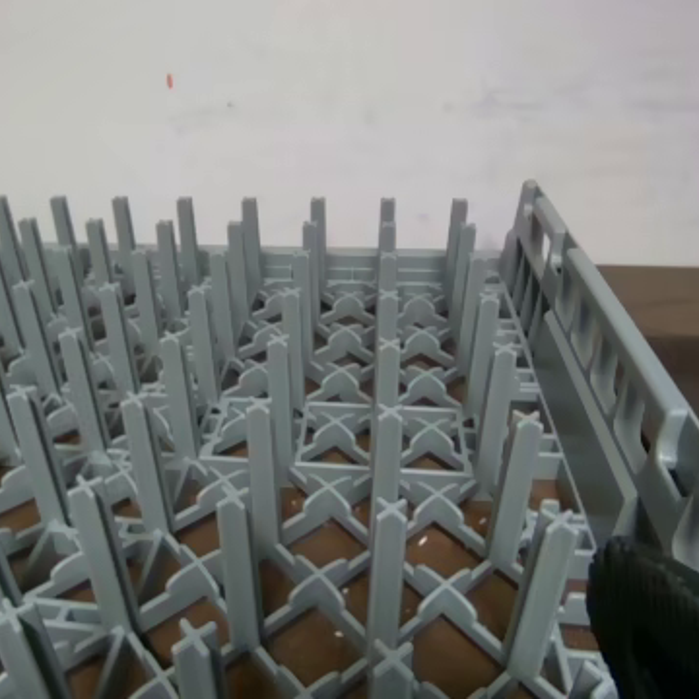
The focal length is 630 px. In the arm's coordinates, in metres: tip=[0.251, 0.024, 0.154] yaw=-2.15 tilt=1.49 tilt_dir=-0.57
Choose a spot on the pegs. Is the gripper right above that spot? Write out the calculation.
Pegs: at (274, 486)
Going straight down, the gripper lands: below the picture
Error right in the picture ≈ -0.005 m
Error up in the picture ≈ 0.145 m
Picture right, in the arm's axes = (cos(yaw), sin(yaw)) = (cos(-2.15), sin(-2.15)) = (-0.547, -0.837)
Picture up, in the arm's axes = (-sin(yaw), cos(yaw)) = (0.837, -0.547)
Move = error right × picture right + error up × picture up = -0.005 × (-0.547, -0.837) + 0.145 × (0.837, -0.547) = (0.124, -0.075) m
Goal = tip + move = (0.251, 0.024) + (0.124, -0.075) = (0.375, -0.051) m
Distance to move = √(0.124² + (-0.075)²) = 0.145 m
Lined up (within 0.02 m)? 0.145 ≥ 0.02, so no
